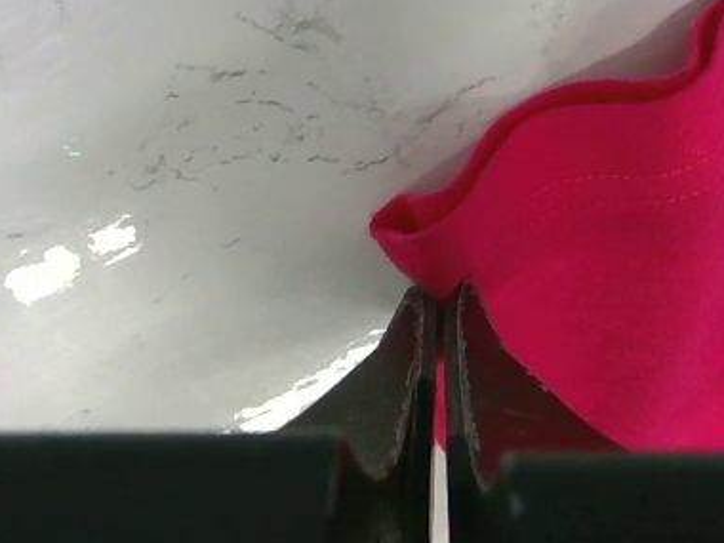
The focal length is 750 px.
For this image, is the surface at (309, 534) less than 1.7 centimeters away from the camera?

no

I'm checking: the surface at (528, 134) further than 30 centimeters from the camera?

no

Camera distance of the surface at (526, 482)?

about 3 centimeters

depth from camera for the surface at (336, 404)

about 9 centimeters

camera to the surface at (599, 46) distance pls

about 13 centimeters

